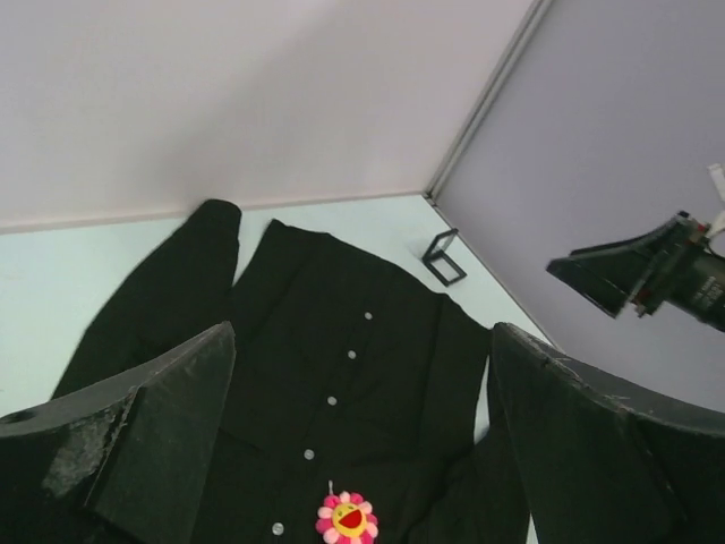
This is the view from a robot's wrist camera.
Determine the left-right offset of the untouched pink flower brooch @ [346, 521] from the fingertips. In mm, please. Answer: 21 millimeters to the left
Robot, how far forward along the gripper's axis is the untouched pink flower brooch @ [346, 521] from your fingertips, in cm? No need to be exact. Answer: Roughly 2 centimeters
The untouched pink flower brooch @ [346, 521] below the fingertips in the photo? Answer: Yes
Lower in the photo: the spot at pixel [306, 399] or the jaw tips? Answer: The spot at pixel [306, 399]
